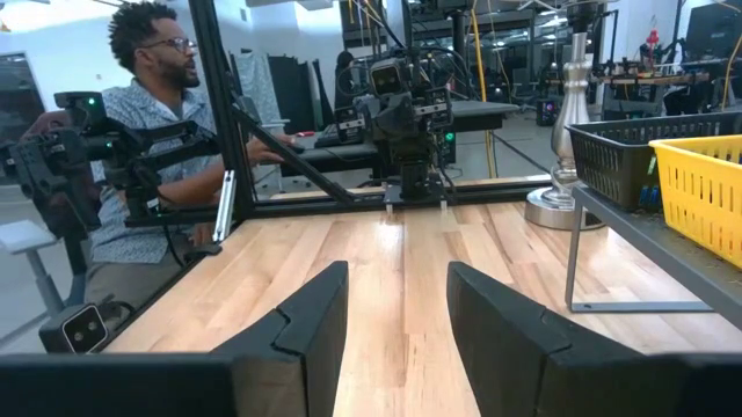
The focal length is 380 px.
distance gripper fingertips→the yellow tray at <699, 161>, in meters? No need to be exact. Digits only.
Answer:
0.20
